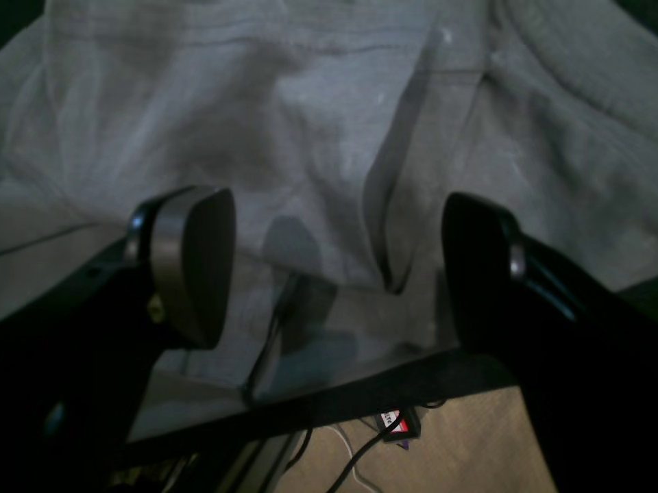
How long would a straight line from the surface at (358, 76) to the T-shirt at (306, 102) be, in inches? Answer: 0.9 in
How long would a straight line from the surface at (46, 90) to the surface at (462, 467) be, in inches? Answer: 43.0 in
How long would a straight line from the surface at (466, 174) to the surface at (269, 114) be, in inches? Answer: 3.3 in
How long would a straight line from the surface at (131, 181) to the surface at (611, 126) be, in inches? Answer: 7.7 in
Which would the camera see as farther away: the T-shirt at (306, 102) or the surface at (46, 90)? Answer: the surface at (46, 90)
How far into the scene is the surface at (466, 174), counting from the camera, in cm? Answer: 15.0 cm
